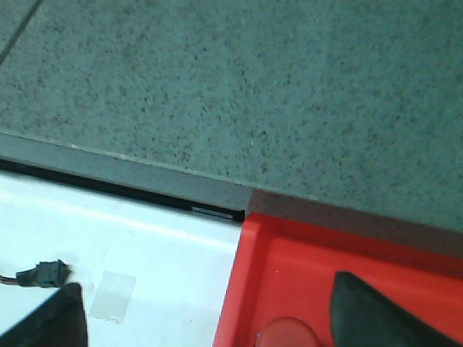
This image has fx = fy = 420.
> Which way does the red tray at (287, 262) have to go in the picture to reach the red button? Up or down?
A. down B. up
A.
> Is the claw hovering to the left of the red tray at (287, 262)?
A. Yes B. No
A.
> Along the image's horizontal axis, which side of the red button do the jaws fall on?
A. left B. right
A.
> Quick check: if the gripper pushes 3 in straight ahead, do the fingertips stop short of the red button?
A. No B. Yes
B.
